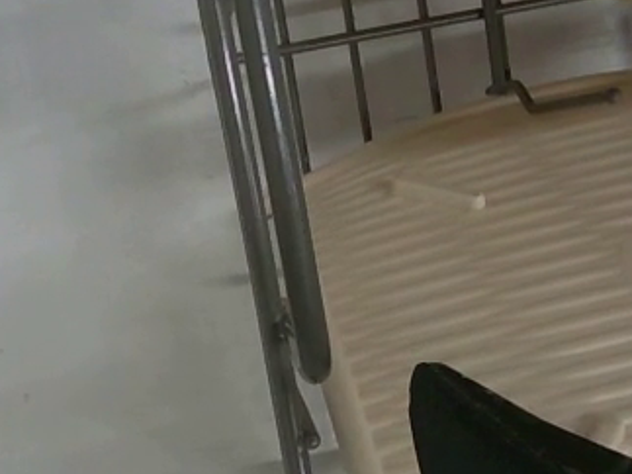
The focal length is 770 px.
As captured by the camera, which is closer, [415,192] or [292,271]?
[292,271]

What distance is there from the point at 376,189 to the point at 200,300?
0.360 ft

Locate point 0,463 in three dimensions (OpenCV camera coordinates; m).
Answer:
(-0.143, 0.102, 0.327)

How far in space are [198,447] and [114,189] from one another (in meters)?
0.123

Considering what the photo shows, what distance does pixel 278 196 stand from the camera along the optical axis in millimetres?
129

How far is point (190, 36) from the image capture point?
12.87 inches

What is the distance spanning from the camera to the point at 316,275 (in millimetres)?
131

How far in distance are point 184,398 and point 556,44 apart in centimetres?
22.2

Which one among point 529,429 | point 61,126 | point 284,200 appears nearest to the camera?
point 529,429

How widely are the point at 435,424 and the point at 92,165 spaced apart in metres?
0.231

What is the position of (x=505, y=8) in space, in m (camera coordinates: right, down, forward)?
(0.072, -0.087, 0.312)

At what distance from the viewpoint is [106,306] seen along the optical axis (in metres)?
0.330

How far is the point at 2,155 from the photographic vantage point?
0.318 metres

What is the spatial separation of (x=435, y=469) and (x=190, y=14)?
0.245m

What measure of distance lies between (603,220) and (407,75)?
131mm

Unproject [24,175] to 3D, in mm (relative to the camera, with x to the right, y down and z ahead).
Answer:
(-126, -27, 320)

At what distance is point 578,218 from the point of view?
0.238 metres

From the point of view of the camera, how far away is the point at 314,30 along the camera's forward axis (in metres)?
0.335

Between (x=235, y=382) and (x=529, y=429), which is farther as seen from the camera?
(x=235, y=382)

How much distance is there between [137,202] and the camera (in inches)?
12.94

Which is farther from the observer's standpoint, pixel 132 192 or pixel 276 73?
pixel 132 192

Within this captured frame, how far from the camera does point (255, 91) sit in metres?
0.126

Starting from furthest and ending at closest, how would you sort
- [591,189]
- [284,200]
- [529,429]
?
[591,189] > [284,200] > [529,429]
